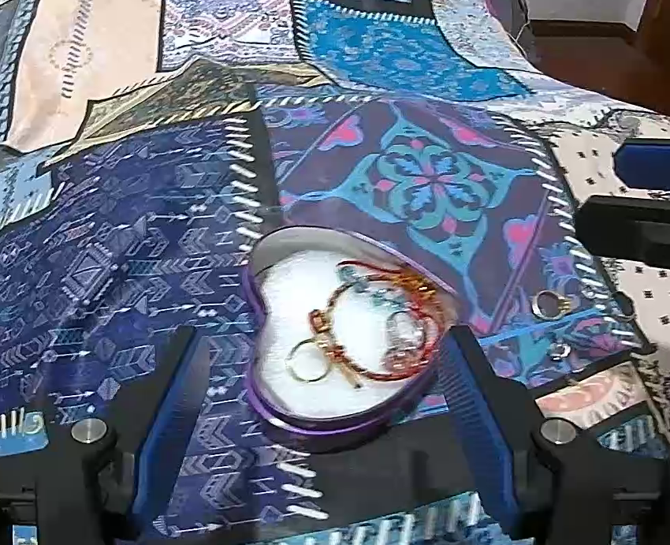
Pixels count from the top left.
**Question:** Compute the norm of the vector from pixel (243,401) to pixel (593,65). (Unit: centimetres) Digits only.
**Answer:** 200.1

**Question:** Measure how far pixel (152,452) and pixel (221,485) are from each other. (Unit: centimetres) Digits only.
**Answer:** 12.1

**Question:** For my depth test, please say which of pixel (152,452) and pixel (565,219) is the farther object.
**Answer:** pixel (565,219)

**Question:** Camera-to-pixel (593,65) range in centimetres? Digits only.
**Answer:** 163.7

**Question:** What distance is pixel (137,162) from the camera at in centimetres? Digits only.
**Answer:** 27.4

